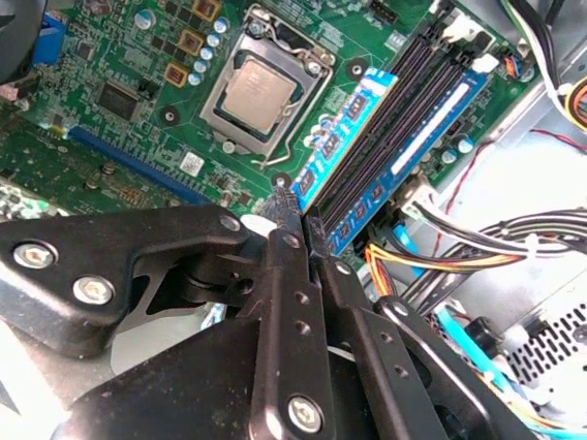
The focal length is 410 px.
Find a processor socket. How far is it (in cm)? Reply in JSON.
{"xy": [256, 87], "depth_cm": 21.5}
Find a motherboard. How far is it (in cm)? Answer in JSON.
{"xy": [133, 135], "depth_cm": 24.0}
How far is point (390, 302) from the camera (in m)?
0.125
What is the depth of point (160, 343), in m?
0.270
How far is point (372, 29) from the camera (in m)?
0.201
